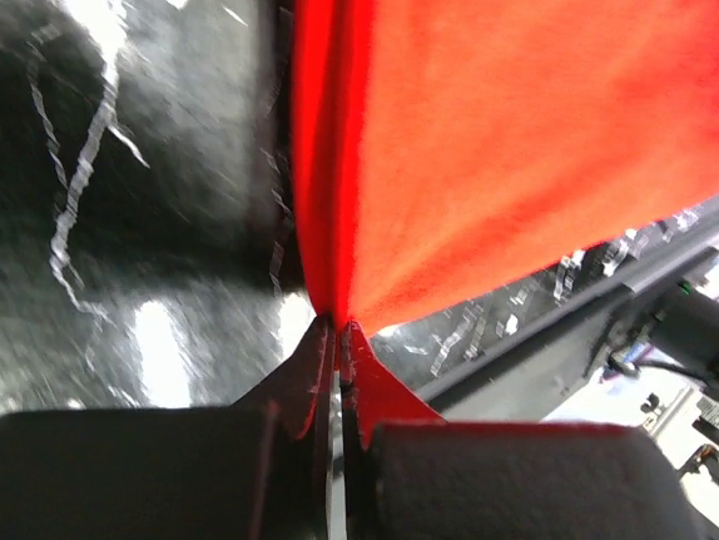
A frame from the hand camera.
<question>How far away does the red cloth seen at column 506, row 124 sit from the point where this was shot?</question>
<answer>About 156 mm</answer>
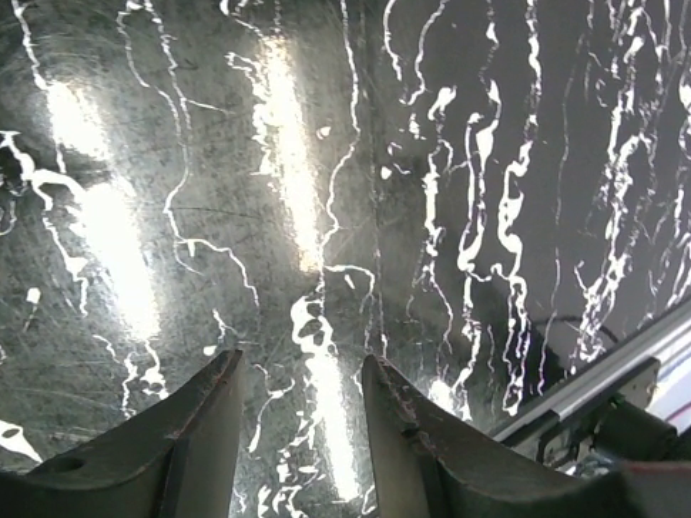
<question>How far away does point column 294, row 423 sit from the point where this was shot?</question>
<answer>About 335 mm</answer>
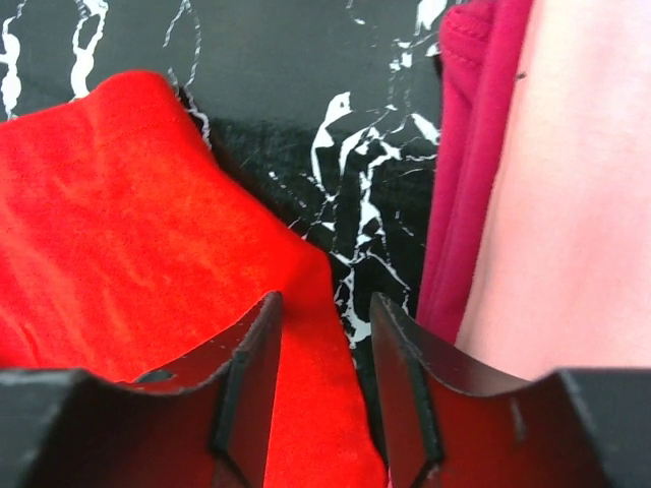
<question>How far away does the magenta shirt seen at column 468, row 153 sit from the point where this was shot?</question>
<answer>About 126 mm</answer>
